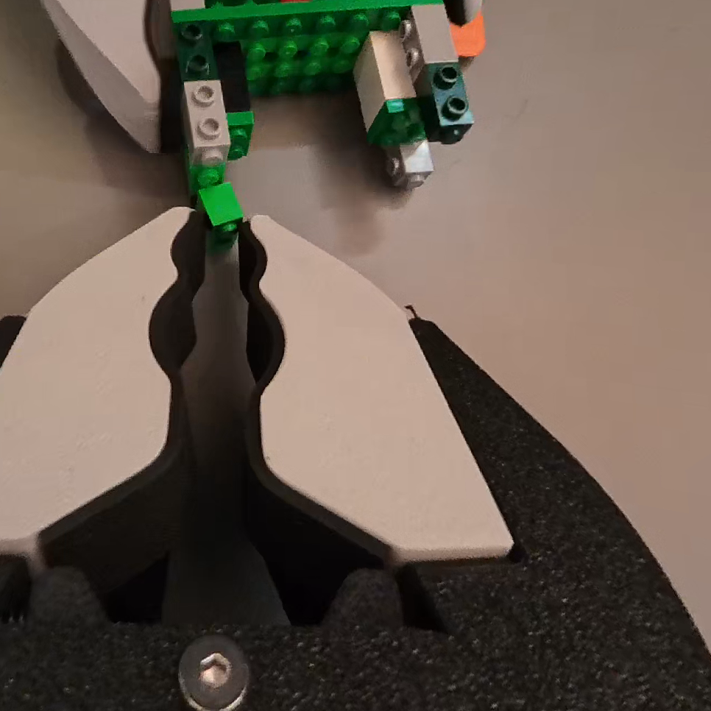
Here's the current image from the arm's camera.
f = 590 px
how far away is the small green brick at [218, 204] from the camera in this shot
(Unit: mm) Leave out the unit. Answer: 129
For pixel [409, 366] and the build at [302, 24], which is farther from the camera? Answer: build at [302, 24]
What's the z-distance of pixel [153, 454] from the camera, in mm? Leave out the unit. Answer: 71
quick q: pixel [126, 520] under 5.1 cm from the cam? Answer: Nope.
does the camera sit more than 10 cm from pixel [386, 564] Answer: Nope.
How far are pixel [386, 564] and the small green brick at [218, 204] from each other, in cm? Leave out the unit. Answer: 8.9
